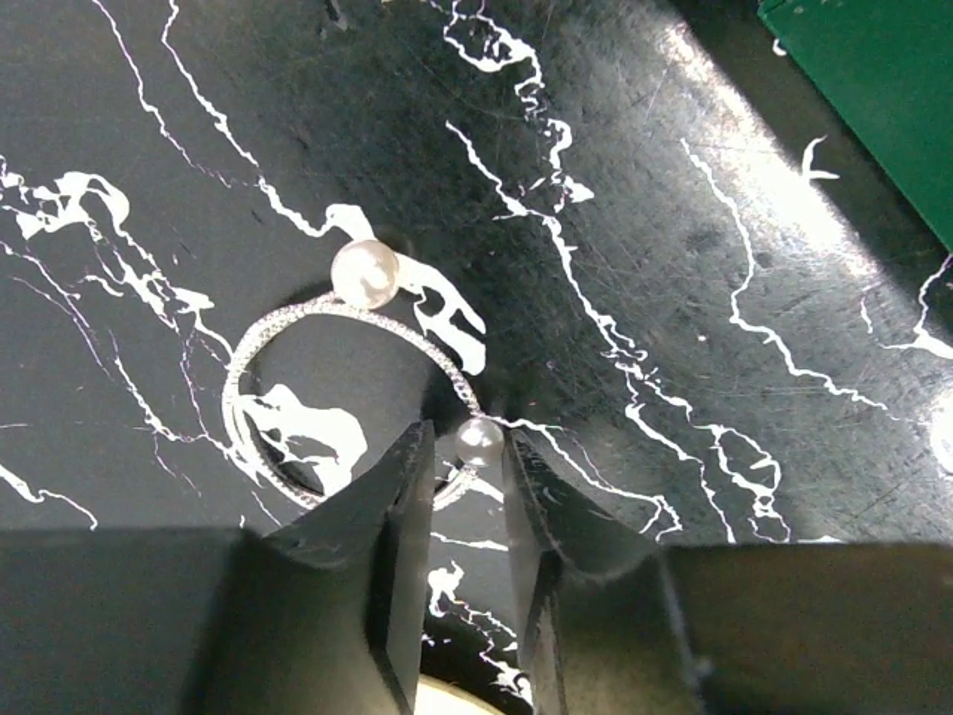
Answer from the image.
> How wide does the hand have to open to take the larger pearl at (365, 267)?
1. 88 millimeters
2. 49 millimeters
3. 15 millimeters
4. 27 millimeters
3
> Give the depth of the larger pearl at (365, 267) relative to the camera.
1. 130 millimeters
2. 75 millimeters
1
